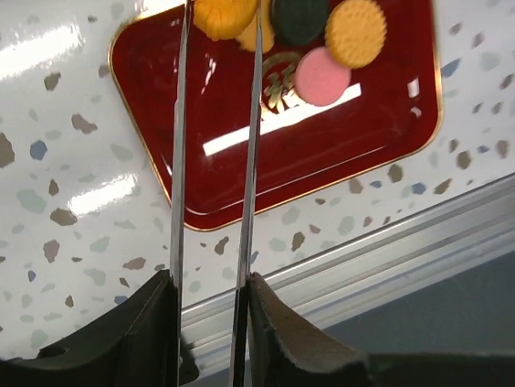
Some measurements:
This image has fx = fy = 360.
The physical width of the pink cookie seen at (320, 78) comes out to 4 centimetres.
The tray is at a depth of 31 centimetres.
